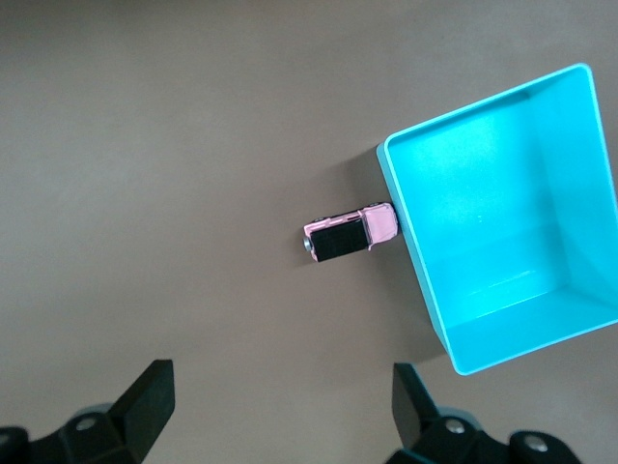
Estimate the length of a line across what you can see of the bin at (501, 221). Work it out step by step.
True size ~ 33.1 cm
Opposite edges: (480, 102), (559, 341)
Size in the image = sqrt((559 - 480)**2 + (341 - 102)**2) = 252 px
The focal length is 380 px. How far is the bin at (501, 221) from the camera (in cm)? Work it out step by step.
Depth = focal length * true size / size in the image = 380 * 33.1 / 252 = 49.9 cm
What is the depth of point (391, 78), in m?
0.500
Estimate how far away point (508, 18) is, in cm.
49.0
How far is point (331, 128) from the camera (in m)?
0.511
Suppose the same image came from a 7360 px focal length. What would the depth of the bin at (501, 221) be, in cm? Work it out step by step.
Depth = focal length * true size / size in the image = 7360 * 33.1 / 252 = 966.7 cm
